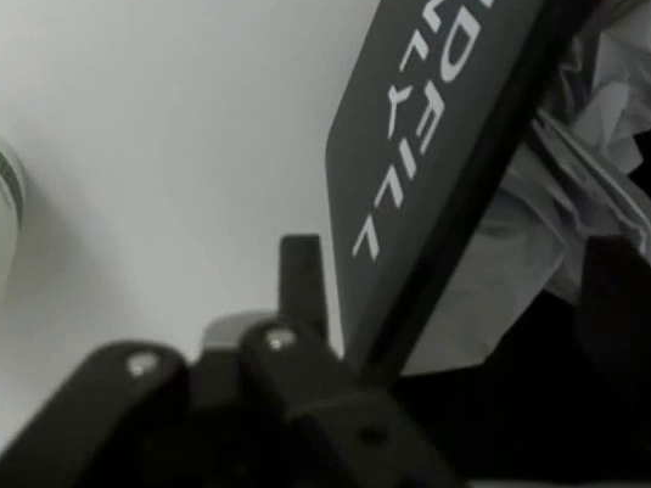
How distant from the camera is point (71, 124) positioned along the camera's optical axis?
295mm

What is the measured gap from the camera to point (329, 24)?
28.6cm

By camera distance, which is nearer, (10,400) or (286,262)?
(286,262)

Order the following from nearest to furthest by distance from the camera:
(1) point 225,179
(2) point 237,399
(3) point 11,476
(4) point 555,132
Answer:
(3) point 11,476, (2) point 237,399, (4) point 555,132, (1) point 225,179

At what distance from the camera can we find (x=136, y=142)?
30.0cm

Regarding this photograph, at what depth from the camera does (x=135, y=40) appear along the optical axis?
0.926ft

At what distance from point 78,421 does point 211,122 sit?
0.204 metres

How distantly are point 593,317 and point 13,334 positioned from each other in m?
0.236

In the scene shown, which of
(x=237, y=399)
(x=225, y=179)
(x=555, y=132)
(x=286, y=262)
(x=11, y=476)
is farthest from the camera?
(x=225, y=179)

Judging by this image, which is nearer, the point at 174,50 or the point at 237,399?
the point at 237,399

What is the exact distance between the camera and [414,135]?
0.185m

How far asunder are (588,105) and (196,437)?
0.174 meters

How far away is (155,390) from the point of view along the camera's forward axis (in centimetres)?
11.1

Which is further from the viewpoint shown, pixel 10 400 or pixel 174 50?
pixel 10 400

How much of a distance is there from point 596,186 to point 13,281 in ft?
0.668

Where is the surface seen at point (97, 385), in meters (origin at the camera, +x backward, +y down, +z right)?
(-0.112, 0.018, -0.029)

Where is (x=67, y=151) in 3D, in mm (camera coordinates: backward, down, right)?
(-299, -32, -88)

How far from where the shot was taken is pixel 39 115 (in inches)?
11.48

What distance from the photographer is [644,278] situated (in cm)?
14.9

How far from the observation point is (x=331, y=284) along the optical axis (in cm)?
32.9

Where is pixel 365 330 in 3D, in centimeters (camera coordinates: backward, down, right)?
(-17.1, 1.6, 0.7)

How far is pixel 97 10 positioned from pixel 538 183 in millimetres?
145
